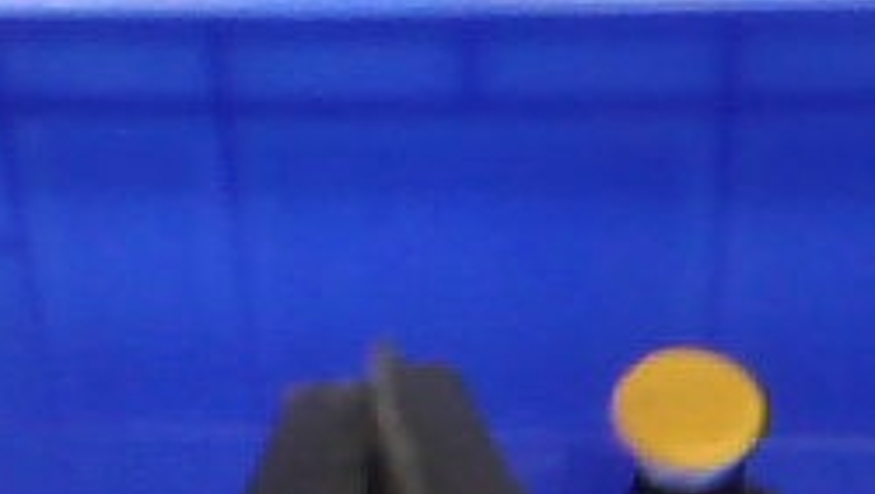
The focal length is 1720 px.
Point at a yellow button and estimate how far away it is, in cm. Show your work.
Pixel: (687, 404)
Edge pixels: (647, 359), (731, 467)
Apparent span = sqrt((731 - 647)^2 + (467 - 359)^2) = 137 px
Actual span ≈ 3.4 cm
Distance from the camera = focal length * actual span / apparent span = 1720 * 3.4 / 137 = 42.7 cm
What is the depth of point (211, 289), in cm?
51.4
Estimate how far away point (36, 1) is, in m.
0.474
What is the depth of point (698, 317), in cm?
50.5
